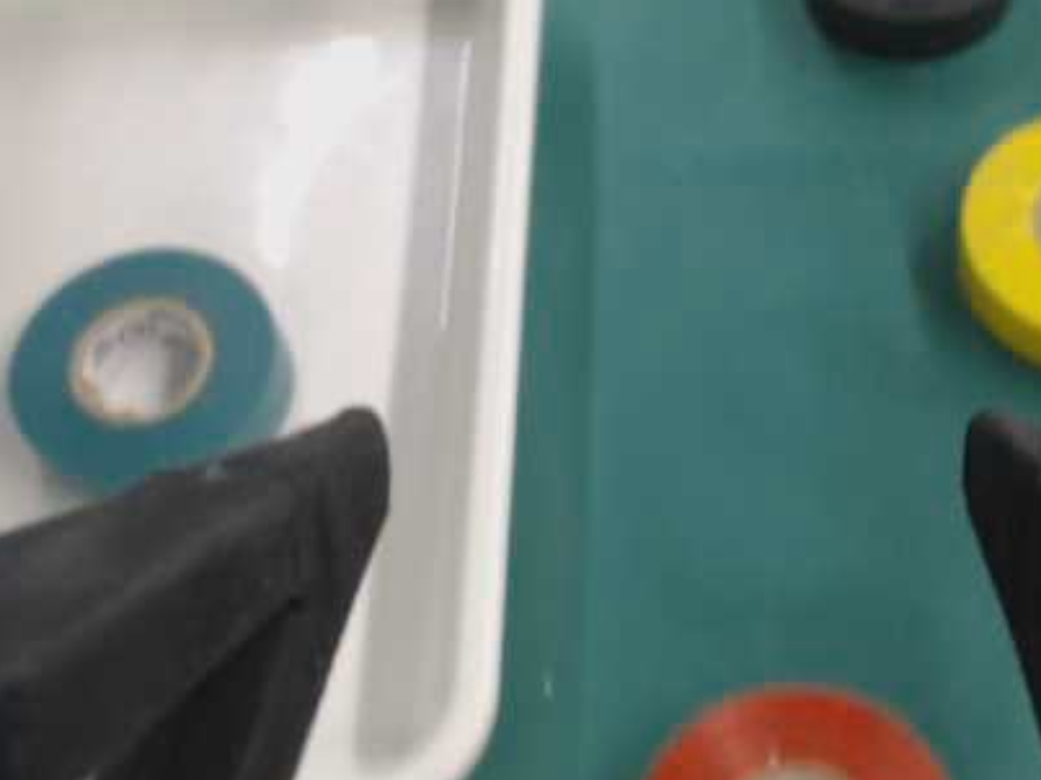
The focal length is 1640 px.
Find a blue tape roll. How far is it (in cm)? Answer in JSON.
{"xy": [151, 368], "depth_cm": 45.1}
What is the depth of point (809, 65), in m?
0.494
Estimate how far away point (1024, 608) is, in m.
0.148
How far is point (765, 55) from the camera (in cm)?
49.7
